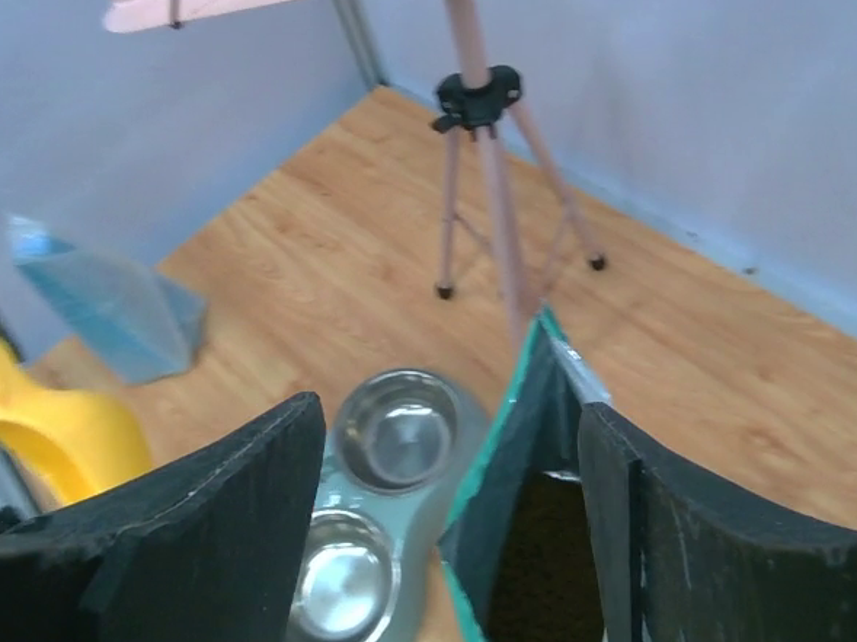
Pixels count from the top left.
Prompt: Does the end effector need a leftward or rightward shift to align with the yellow scoop?
Response: left

Prompt: Give the along-axis distance from the fingertip plane to the yellow scoop. (in cm)
Response: 5.8

